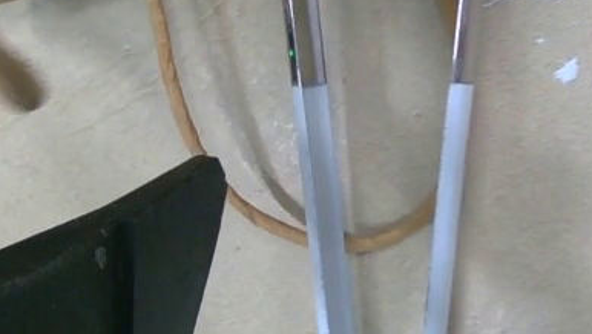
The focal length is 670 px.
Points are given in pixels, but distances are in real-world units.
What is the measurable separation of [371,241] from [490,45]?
0.066 m

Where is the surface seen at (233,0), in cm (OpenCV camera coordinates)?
(-1.8, -5.1, 20.5)

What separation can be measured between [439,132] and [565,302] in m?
0.058

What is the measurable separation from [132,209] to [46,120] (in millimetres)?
135

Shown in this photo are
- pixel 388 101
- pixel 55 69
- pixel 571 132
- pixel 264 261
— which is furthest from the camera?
pixel 55 69

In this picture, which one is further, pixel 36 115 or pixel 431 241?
pixel 36 115

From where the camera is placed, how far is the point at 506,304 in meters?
0.180

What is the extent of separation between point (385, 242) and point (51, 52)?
0.421 feet

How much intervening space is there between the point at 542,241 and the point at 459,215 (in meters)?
0.024

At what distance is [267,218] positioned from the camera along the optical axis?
0.681ft

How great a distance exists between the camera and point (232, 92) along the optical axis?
0.208 m

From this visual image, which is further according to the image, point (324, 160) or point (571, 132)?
point (324, 160)

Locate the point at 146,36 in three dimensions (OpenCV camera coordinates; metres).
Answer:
(-0.046, -0.042, 0.219)

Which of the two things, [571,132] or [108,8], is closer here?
[571,132]

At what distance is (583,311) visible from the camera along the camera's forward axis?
17.1cm

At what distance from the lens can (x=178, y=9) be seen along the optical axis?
0.213 metres

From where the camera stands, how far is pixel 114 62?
225mm

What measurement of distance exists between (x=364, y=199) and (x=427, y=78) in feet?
0.130

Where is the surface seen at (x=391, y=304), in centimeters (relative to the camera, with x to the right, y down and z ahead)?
(2.8, 3.9, 19.4)

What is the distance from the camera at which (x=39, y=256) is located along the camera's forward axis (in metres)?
0.099

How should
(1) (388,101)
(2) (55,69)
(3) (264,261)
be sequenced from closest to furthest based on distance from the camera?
(1) (388,101)
(3) (264,261)
(2) (55,69)

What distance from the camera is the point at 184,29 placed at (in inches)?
8.38

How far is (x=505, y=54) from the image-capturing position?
17.2cm
